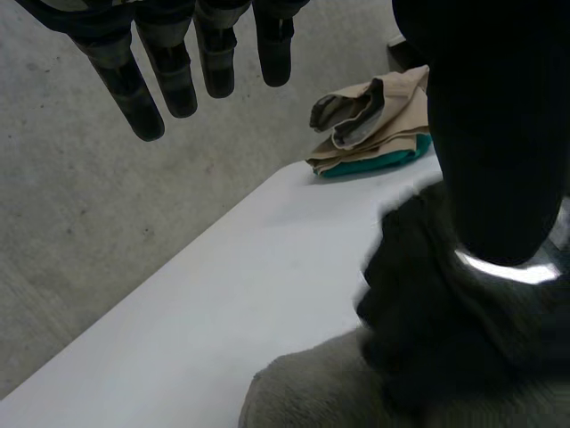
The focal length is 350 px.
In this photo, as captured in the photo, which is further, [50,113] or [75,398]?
[50,113]

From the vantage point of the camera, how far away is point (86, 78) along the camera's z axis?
0.618 meters

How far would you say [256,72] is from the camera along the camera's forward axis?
93.8cm

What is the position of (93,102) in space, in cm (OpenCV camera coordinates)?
(-34.6, -20.7, 62.3)

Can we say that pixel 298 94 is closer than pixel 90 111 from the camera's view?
No

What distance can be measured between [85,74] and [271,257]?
471mm

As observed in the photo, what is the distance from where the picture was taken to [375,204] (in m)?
0.513

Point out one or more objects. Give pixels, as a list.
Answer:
- towel [313,392]

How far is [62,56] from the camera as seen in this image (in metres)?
0.592

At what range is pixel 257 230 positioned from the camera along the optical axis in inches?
24.66

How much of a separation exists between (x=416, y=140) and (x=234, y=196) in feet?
1.460

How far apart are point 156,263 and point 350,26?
117.5cm

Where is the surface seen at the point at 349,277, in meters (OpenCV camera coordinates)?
(0.070, 0.067, 0.386)

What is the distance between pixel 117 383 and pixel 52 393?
0.396ft

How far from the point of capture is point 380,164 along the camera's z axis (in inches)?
23.88

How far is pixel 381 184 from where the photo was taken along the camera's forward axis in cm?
56.4

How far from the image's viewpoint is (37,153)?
1.818 feet
